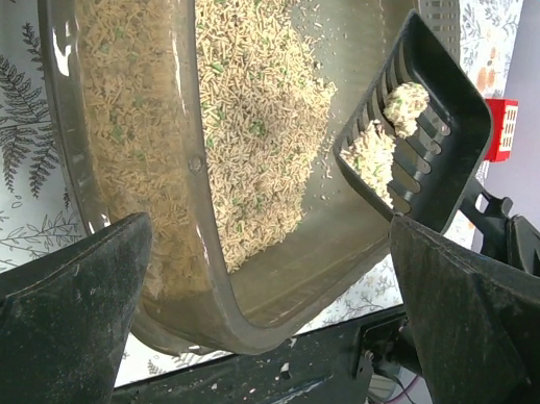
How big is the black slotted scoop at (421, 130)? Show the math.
Real size ≈ 10.0 cm
Edge pixels: (376, 209), (459, 67)
Size in pixels = √((459 - 376)² + (209 - 67)²) = 164 px
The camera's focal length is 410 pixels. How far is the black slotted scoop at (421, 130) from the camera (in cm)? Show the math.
Distance = focal length · real size / size in pixels = 410 · 10.0 / 164 = 25.0 cm
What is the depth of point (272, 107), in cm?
31.8
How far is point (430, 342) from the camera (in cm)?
11.1
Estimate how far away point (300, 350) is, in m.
0.43
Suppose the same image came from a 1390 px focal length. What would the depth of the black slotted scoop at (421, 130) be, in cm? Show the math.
Distance = focal length · real size / size in pixels = 1390 · 10.0 / 164 = 84.8 cm
